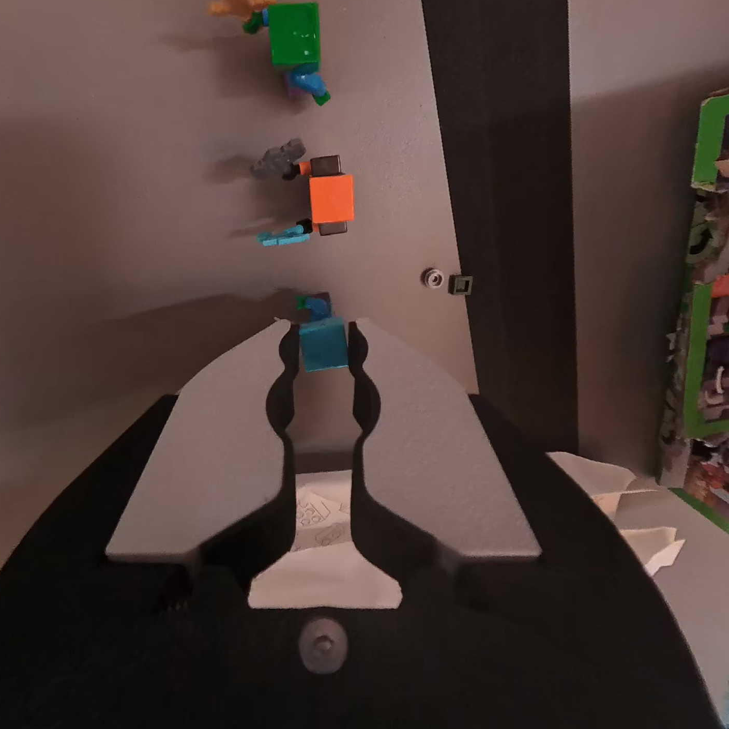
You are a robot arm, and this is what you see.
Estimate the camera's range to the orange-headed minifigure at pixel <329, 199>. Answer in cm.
Somewhere near 11.3 centimetres.

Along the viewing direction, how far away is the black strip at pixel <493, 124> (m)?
Estimated at 0.154 metres.

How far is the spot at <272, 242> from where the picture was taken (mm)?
Depth: 126 millimetres.

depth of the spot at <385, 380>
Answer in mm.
Around 100 millimetres.

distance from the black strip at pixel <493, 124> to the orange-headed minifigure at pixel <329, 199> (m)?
Somewhere around 0.081 metres.

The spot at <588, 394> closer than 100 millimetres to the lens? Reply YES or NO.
NO.

